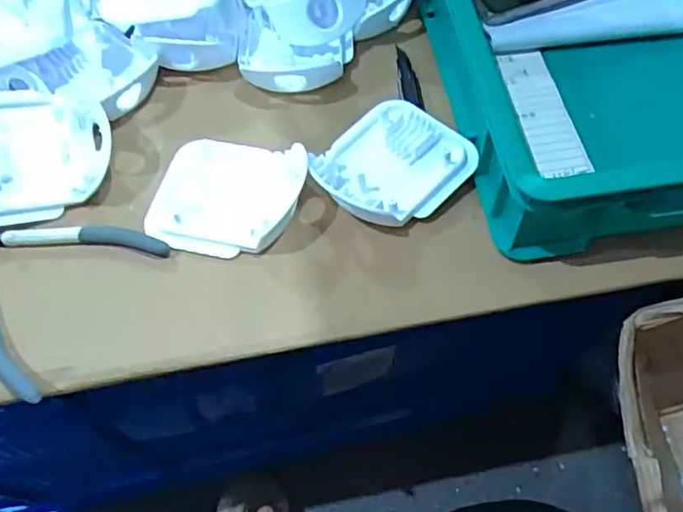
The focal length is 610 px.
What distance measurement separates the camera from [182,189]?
1.347ft

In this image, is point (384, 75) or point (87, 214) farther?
point (384, 75)

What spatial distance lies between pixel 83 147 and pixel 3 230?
0.074 meters

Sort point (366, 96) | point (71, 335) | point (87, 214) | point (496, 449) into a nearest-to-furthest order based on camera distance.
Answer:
1. point (71, 335)
2. point (87, 214)
3. point (366, 96)
4. point (496, 449)

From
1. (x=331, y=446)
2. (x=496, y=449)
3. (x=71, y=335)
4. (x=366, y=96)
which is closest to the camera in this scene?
(x=71, y=335)

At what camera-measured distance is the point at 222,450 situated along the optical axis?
68.4 cm

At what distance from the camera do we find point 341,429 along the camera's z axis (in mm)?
723

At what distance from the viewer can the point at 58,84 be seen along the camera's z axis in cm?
45.5

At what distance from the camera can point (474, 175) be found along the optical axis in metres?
0.405

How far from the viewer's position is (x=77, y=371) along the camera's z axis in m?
0.359

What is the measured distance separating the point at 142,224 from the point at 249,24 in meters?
0.185

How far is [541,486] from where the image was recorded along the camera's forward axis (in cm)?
78.6

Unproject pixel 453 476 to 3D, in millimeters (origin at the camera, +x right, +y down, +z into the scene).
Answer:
(152, 298, 820)

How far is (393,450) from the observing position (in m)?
0.770

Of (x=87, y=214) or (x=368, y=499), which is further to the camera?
(x=368, y=499)

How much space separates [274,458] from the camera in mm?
702

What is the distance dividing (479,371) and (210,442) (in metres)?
0.332

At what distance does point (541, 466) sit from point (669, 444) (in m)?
0.260

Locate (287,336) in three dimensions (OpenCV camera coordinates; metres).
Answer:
(-0.032, 0.048, 0.365)

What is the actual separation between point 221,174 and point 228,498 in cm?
45.4

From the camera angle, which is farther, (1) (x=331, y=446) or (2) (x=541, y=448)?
(2) (x=541, y=448)

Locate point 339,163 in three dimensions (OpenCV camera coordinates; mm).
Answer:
(-1, -64, 417)

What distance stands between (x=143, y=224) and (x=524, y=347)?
0.521 meters
